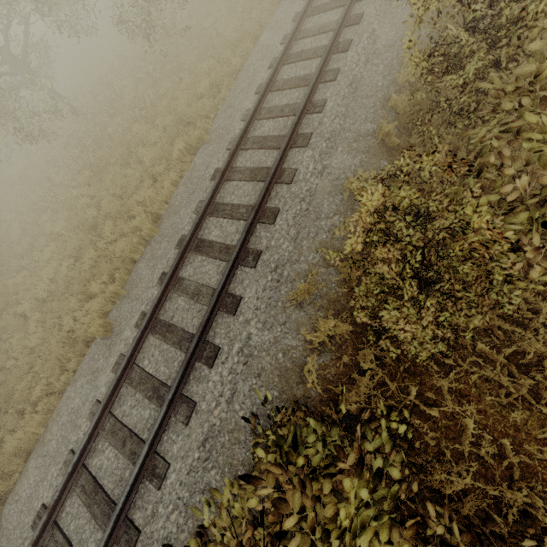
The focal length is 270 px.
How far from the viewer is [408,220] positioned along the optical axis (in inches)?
99.6

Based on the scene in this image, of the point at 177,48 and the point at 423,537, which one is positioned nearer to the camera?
the point at 423,537

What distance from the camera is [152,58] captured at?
1345 cm

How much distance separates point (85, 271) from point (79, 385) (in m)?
3.97

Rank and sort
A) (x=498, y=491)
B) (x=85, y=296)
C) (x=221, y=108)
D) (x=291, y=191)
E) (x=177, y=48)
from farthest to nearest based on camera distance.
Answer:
(x=177, y=48)
(x=221, y=108)
(x=85, y=296)
(x=291, y=191)
(x=498, y=491)

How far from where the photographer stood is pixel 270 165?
6594mm

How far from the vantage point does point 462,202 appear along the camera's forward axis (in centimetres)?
237

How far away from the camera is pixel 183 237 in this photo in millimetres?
6836

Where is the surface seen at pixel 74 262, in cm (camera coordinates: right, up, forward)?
(-731, 39, 1005)

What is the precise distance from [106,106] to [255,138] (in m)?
10.8

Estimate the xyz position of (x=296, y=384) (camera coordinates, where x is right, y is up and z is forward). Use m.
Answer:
(0.38, -1.86, 4.60)

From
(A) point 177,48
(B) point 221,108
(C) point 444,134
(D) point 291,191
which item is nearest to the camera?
(C) point 444,134

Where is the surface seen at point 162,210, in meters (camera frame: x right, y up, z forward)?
(-3.25, 1.84, 8.03)

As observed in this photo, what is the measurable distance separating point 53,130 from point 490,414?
697 inches

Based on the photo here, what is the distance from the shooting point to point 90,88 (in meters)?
16.7

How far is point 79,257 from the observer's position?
10.0 metres

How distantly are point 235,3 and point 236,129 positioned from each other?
9070mm

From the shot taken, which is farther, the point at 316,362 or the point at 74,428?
the point at 74,428

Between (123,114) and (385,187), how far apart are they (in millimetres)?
14254

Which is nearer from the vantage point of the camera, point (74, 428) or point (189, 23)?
point (74, 428)

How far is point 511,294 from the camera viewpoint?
2047 millimetres

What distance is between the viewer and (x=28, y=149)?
16.5 meters

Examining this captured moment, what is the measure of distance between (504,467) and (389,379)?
1.63 metres
